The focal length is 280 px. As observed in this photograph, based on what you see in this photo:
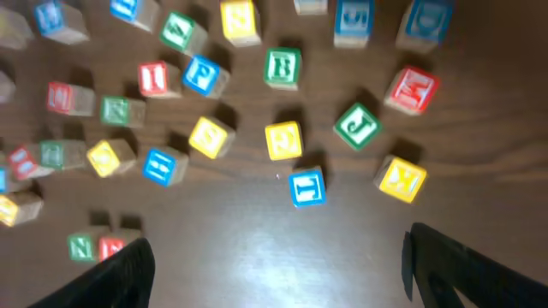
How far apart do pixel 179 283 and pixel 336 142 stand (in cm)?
24.2

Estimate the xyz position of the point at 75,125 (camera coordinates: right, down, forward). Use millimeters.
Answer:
(-235, -33, 331)

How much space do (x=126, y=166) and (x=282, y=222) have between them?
18.5 centimetres

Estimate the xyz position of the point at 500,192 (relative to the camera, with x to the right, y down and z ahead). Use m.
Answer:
(0.210, 0.037, 0.251)

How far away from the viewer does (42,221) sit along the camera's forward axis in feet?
1.16

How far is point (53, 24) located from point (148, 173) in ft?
0.62

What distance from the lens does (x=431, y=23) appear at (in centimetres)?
22.3

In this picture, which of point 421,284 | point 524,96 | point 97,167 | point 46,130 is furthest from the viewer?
point 46,130

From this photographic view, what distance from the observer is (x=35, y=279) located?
36.3 cm

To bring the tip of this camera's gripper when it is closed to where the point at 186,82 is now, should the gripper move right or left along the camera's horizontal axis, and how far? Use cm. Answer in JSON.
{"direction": "left", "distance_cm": 8.2}

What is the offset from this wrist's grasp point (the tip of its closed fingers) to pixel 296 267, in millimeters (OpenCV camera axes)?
(27, 87, 199)

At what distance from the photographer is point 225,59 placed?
289 mm

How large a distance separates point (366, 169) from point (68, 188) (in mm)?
351

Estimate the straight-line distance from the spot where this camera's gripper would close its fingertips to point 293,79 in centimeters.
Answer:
18.4

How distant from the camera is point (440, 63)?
0.25m

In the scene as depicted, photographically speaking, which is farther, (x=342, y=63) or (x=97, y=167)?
(x=97, y=167)

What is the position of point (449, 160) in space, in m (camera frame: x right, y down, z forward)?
(0.166, 0.007, 0.257)

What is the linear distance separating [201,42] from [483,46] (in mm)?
265

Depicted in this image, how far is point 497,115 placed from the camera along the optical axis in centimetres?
24.7

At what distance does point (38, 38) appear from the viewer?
330 millimetres

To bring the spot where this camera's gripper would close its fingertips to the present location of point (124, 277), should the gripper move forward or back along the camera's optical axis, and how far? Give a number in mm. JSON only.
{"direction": "back", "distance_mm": 17}

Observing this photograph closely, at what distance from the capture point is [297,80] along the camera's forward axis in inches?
9.99

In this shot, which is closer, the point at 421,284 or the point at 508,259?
the point at 421,284

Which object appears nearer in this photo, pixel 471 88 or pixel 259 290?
pixel 471 88

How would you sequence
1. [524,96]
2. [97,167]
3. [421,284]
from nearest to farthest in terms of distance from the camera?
[421,284] < [524,96] < [97,167]

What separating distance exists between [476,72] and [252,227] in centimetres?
26.1

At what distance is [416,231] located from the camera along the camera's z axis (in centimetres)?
8.8
